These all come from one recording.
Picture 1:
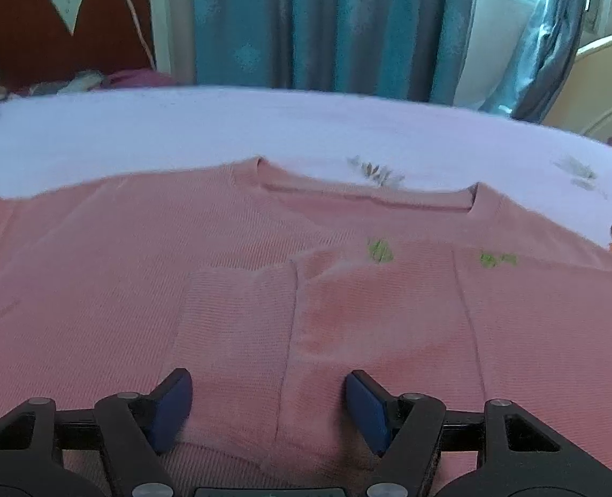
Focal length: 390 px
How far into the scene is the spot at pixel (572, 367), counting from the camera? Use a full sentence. The image puts the spot at pixel (572, 367) at a depth of 173 mm.
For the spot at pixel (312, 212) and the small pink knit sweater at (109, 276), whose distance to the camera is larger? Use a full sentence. Comparing the small pink knit sweater at (109, 276) and the spot at pixel (312, 212), the more distant object is the spot at pixel (312, 212).
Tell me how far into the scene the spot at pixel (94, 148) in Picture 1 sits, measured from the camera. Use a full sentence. From the look of it, the spot at pixel (94, 148) in Picture 1 is 330 mm from the camera.
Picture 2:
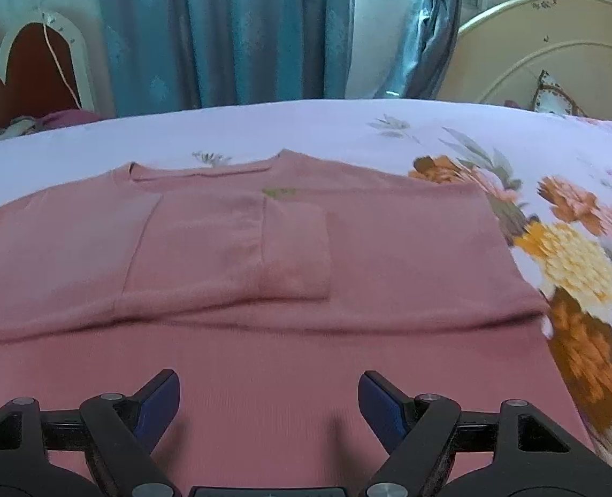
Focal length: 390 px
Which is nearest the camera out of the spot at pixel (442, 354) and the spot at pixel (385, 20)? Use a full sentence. Between the spot at pixel (442, 354) and the spot at pixel (385, 20), the one that comes first in depth is the spot at pixel (442, 354).
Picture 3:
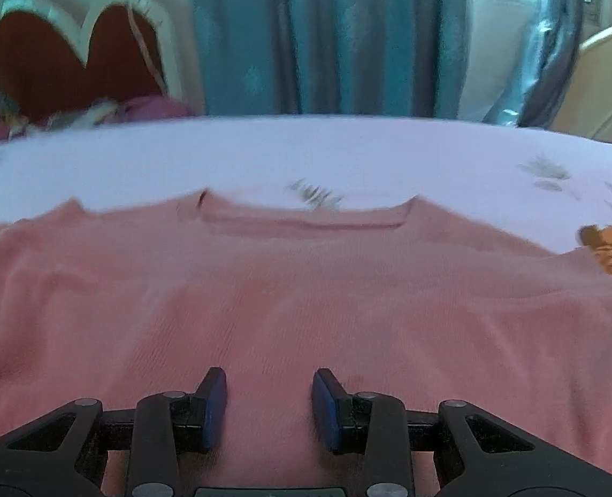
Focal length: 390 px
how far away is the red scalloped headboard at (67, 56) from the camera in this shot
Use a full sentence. The red scalloped headboard at (67, 56) sits 1252 mm from the camera.
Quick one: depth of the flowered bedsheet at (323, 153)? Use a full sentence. The flowered bedsheet at (323, 153) is at a depth of 382 mm.
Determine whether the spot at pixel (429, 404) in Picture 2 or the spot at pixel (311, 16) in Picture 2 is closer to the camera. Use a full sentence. Between the spot at pixel (429, 404) in Picture 2 and the spot at pixel (311, 16) in Picture 2, the one that comes first in depth is the spot at pixel (429, 404) in Picture 2.
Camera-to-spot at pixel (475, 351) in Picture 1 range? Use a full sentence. Looking through the camera, the spot at pixel (475, 351) in Picture 1 is about 180 mm away.
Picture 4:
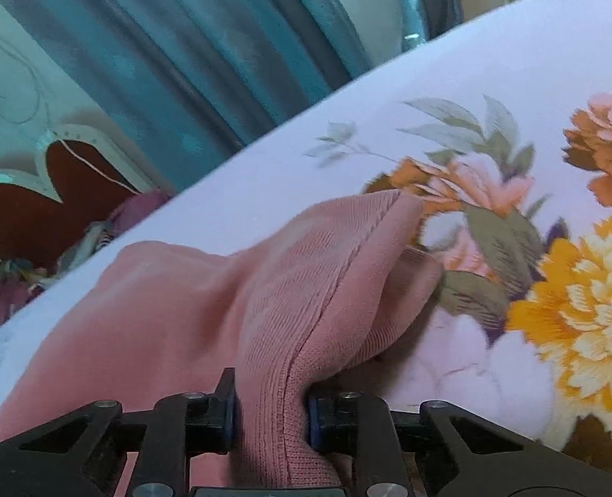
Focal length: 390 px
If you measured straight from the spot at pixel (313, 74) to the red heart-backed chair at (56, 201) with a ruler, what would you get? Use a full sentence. The direct distance between the spot at pixel (313, 74) and the red heart-backed chair at (56, 201) works out to 1202 mm.
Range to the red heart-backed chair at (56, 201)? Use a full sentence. In this image, the depth of the red heart-backed chair at (56, 201) is roughly 1492 mm.
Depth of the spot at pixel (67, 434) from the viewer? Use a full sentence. Along the camera's viewing axis, the spot at pixel (67, 434) is 69 mm out.
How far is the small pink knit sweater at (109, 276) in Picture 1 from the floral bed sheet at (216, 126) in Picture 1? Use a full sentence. Between the small pink knit sweater at (109, 276) in Picture 1 and the floral bed sheet at (216, 126) in Picture 1, the distance is 209 mm.
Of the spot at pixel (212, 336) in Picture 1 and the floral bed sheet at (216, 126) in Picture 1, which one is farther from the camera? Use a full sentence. Measured from the camera, the farther of the floral bed sheet at (216, 126) in Picture 1 and the spot at pixel (212, 336) in Picture 1 is the floral bed sheet at (216, 126) in Picture 1.
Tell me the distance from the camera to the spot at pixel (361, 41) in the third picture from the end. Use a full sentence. From the look of it, the spot at pixel (361, 41) in the third picture from the end is 1285 mm from the camera.
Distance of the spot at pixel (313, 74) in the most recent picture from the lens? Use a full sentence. The spot at pixel (313, 74) in the most recent picture appears at a camera distance of 1150 mm.
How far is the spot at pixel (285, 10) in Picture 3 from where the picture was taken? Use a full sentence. The estimated depth of the spot at pixel (285, 10) in Picture 3 from the camera is 1086 mm.
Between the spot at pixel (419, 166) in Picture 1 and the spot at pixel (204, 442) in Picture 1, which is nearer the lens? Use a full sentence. Of the spot at pixel (419, 166) in Picture 1 and the spot at pixel (204, 442) in Picture 1, the one nearer the lens is the spot at pixel (204, 442) in Picture 1.
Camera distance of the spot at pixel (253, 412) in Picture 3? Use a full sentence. The spot at pixel (253, 412) in Picture 3 appears at a camera distance of 139 mm.
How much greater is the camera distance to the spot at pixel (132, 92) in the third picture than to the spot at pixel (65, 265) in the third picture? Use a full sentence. Seen from the camera, the spot at pixel (132, 92) in the third picture lies further off than the spot at pixel (65, 265) in the third picture by about 1108 mm.
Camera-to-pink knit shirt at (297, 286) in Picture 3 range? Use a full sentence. From where the picture was taken, the pink knit shirt at (297, 286) in Picture 3 is about 191 mm away.
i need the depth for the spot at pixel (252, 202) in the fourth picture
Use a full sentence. The range from the camera to the spot at pixel (252, 202) in the fourth picture is 380 mm.
